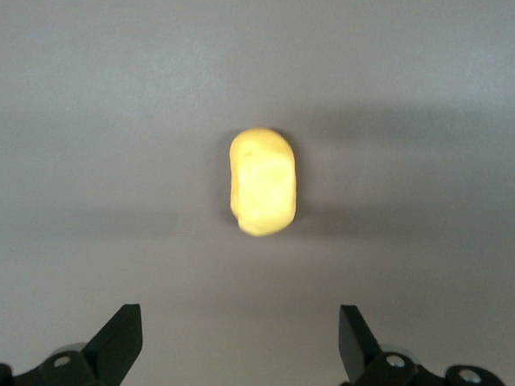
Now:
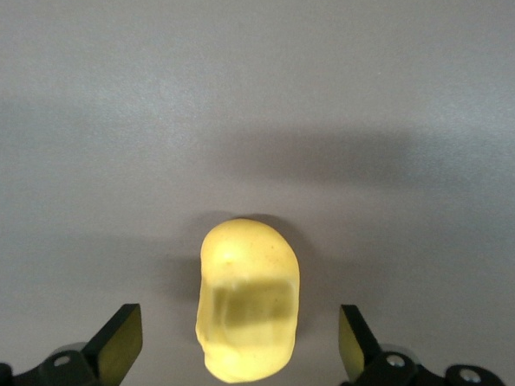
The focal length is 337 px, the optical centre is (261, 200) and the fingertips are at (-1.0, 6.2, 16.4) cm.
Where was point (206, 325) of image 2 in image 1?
[237, 195]
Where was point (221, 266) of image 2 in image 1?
[244, 156]
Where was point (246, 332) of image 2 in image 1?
[264, 198]
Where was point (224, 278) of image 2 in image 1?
[246, 163]
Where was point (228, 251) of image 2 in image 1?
[248, 145]
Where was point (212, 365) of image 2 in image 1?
[243, 221]
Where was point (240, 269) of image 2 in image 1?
[259, 157]
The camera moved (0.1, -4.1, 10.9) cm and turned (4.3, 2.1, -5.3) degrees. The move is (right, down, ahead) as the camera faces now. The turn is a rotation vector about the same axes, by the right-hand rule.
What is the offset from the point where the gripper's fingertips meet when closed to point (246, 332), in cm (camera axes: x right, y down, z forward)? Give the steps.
In image 1: (264, 198)
Lens distortion: small
Corrected for the turn = (264, 198) rotated by (-4.3, -2.1, 5.3) degrees = (251, 223)
Parallax in y = 223 − 332 = -109 px
Pixels from centre = 223 − 200 = 23 px
Depth = (focal length × move down − pixels from centre × move ahead) / parallax = (337 × (-4.1) − 23 × 10.9) / (-109) = (-1381.7 − 250.7) / (-109) = -1632.4 / (-109) = 15.0 cm
Right of the camera = (x − centre x) × depth / focal length = (246 − 261) × 15.0 / 337 = -0.7 cm
Down from the camera = (y − centre y) × depth / focal length = (332 − 200) × 15.0 / 337 = 5.9 cm
Offset = (right, down, depth) − fingertips = (-0.7, 5.9, 15.0) − (-1.0, 6.2, 16.4) = (0.3, -0.3, -1.4) cm
Between the fingers? yes
